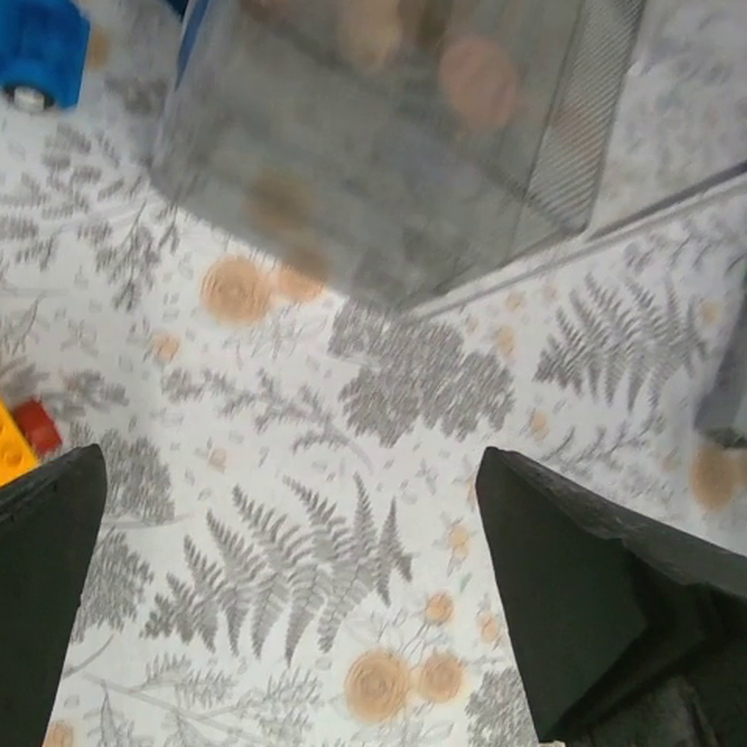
Input: What's the lateral misalignment of the blue toy car @ (7, 45) relative to the jaws, in millimetres?
Output: Left by 142 millimetres.
Input: I need the approach-axis distance from the fingertips to the blue toy car @ (7, 45). Answer in millimetres.
Output: ~252 millimetres.
